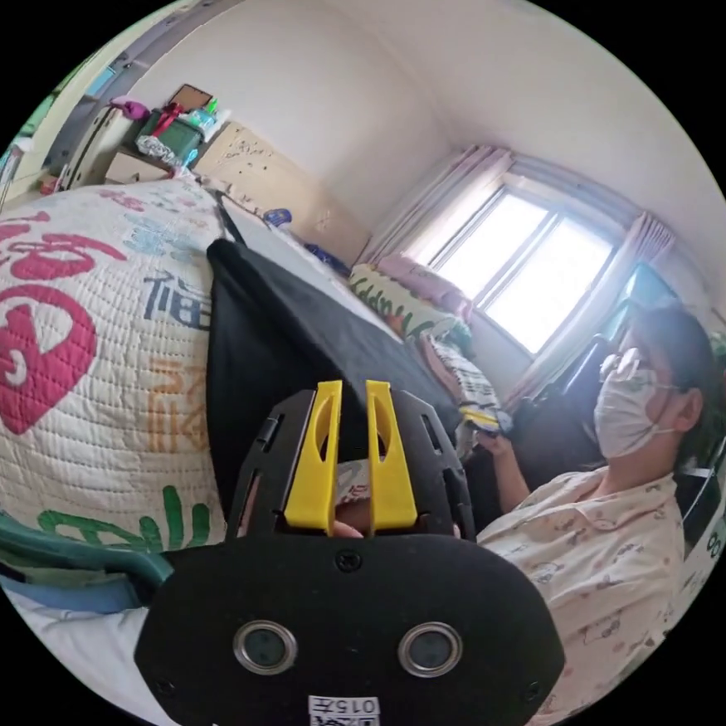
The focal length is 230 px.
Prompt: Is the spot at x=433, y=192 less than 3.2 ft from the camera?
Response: nope

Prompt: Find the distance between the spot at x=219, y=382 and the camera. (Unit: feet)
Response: 0.6 ft

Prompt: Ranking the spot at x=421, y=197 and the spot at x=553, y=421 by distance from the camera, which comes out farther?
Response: the spot at x=421, y=197

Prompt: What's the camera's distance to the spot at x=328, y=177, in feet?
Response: 7.5 ft

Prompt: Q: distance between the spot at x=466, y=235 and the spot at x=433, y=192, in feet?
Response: 2.2 ft

